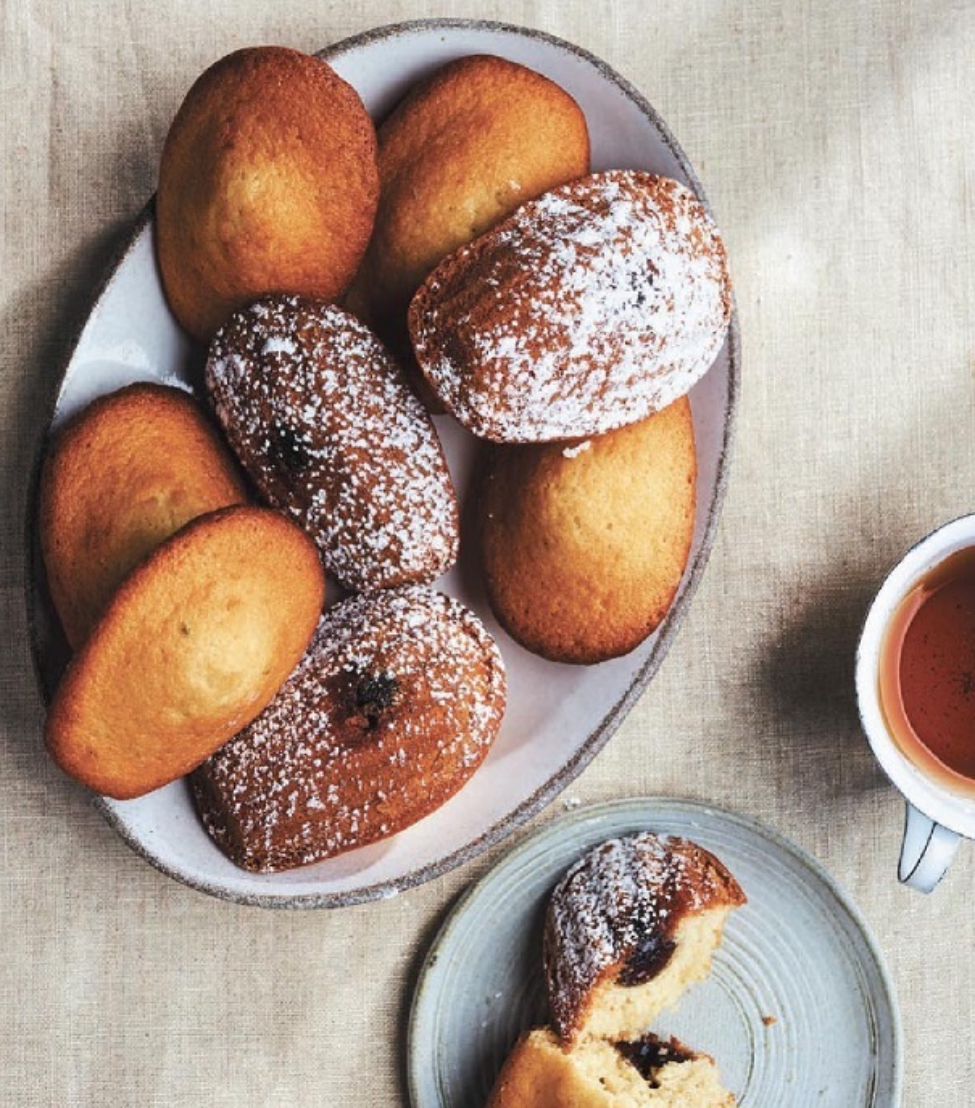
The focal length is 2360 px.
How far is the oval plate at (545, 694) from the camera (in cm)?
58.6
